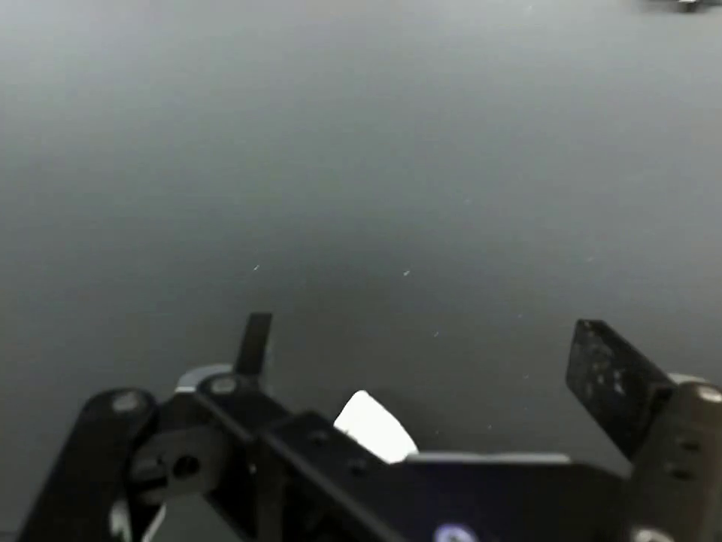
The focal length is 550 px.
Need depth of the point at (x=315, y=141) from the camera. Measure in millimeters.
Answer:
Maybe 418 mm.
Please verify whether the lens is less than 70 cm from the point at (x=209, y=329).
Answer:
Yes.
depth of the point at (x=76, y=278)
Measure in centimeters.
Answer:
44.0 cm.
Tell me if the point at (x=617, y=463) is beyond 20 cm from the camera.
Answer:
Yes.
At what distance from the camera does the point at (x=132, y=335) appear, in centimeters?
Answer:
Looks like 45.6 cm.
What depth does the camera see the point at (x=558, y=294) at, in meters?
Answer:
0.460 m, roughly.
